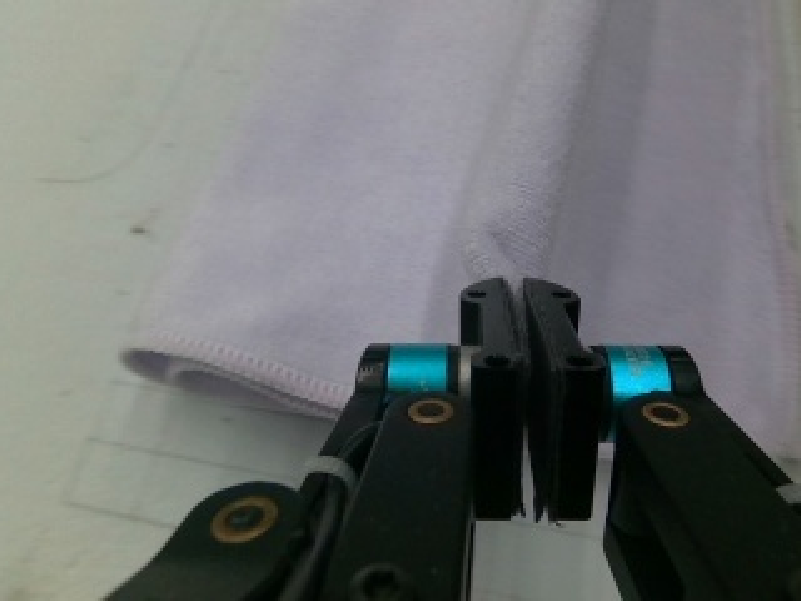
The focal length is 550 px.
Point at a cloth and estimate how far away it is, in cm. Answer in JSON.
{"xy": [617, 209], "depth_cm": 20.6}
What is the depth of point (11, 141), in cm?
23.1
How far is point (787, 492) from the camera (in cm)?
6.2
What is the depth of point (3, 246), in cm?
20.9
